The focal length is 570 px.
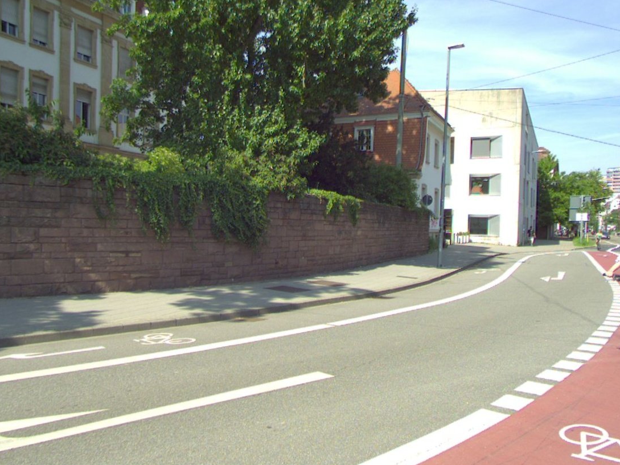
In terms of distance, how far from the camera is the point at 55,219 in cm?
1050

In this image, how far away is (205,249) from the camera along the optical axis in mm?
13340

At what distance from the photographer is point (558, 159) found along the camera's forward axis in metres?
84.1

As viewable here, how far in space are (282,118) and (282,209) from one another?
434 cm

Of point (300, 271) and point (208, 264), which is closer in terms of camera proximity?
point (208, 264)

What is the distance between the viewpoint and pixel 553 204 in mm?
84459

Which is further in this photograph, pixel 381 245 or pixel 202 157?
pixel 381 245

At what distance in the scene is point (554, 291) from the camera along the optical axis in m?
15.7

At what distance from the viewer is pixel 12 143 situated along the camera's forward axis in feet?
33.5

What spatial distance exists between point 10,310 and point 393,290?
9.74 meters

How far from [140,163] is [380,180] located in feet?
49.3

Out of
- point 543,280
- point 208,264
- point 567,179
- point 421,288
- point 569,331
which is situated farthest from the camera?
point 567,179

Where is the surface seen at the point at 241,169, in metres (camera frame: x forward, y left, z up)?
(14.47, 1.78, 1.56)

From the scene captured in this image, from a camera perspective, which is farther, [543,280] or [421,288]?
[543,280]

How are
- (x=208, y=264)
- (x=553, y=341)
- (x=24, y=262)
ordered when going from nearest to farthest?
(x=553, y=341) < (x=24, y=262) < (x=208, y=264)

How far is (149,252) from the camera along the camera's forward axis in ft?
39.6

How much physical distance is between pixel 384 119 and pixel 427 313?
80.7ft

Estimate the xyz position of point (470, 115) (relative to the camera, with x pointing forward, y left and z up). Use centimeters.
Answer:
(5437, -1456, 1035)

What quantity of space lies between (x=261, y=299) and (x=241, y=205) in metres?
3.07

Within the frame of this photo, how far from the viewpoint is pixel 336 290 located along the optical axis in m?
13.8

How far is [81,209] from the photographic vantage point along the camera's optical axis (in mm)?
10863

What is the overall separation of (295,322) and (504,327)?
3388mm

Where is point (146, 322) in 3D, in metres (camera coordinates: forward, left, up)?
(8.71, 2.60, -1.39)
